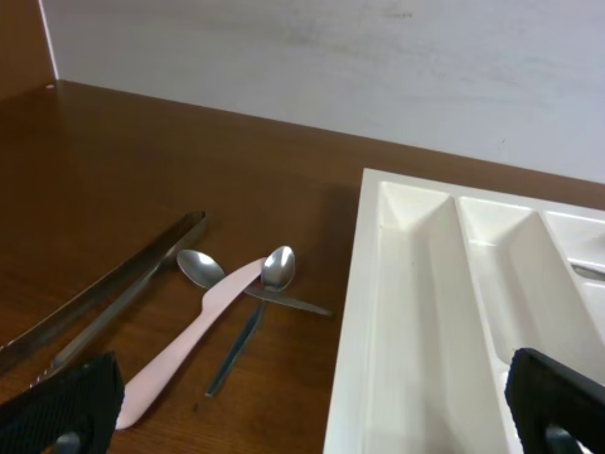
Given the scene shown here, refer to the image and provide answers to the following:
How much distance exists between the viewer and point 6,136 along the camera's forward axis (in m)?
0.503

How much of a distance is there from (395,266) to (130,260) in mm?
230

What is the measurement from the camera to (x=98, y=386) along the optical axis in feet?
0.288

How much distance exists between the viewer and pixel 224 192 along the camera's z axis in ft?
1.471

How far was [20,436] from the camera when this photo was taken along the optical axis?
0.217 feet

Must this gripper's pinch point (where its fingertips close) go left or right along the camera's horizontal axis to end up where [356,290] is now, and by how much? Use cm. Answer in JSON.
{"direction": "right", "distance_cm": 3.3}

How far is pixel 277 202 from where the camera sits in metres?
0.442

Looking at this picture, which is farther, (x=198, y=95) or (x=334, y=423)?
(x=198, y=95)

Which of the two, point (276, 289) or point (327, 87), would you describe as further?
point (327, 87)

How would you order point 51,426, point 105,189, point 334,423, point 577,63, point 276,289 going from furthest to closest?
point 577,63
point 105,189
point 276,289
point 334,423
point 51,426

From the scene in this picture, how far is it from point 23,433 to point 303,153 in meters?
0.497

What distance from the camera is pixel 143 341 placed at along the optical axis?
0.938 ft

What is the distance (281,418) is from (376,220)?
17.3 centimetres

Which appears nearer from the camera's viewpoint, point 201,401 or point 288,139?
point 201,401

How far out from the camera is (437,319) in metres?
0.326

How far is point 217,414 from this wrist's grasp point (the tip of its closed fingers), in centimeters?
18.0

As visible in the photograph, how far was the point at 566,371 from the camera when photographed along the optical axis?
7.6 cm

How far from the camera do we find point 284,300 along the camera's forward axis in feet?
1.069

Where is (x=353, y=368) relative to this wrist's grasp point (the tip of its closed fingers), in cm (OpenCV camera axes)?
(2.5, 4.4, 12.8)

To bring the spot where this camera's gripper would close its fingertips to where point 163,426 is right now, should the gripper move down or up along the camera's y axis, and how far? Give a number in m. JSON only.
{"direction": "down", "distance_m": 0.082}

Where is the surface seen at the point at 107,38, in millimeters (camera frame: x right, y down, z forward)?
(-288, -279, 613)

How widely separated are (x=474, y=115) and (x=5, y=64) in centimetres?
65.4

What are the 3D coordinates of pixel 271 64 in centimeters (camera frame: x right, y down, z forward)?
(-4.3, -22.9, 58.1)

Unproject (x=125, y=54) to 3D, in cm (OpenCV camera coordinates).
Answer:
(-26.5, -25.8, 62.1)

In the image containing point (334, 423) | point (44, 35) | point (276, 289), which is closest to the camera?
point (334, 423)

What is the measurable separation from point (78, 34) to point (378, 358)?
2.091 ft

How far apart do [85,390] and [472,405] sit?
232 mm
